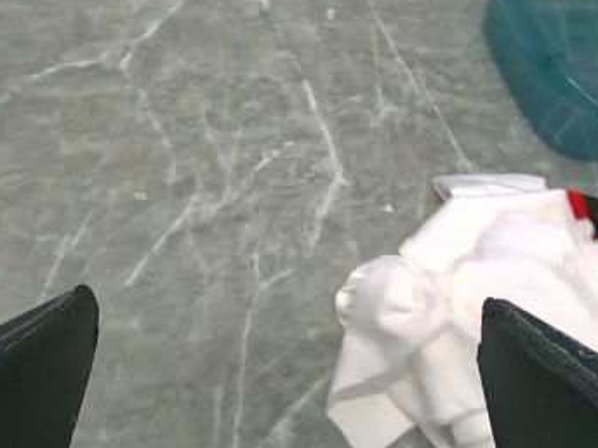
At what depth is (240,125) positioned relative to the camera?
1.671 ft

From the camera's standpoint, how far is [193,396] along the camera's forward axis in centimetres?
39.8

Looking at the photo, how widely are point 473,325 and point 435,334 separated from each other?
2.7 centimetres

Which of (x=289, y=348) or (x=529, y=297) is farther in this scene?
(x=289, y=348)

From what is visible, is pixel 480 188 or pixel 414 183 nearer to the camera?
pixel 480 188

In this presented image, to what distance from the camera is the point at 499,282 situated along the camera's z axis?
398mm

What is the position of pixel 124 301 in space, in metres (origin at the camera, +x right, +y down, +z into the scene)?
(-0.106, 0.047, 0.417)

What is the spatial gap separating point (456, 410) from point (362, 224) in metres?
0.162

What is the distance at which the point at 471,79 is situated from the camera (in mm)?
602

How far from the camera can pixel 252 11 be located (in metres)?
0.576

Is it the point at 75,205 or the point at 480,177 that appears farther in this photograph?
the point at 480,177

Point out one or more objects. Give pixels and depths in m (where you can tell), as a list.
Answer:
- t-shirt [527, 301]
- basin [541, 98]: 0.550 m

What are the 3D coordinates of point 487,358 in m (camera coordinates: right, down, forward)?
(0.040, 0.028, 0.142)

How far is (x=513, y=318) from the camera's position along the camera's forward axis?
5.03 inches

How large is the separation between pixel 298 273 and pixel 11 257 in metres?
0.180

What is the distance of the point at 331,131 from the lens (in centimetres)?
52.9

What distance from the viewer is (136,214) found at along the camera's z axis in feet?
1.474

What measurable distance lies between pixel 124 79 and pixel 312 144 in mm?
147
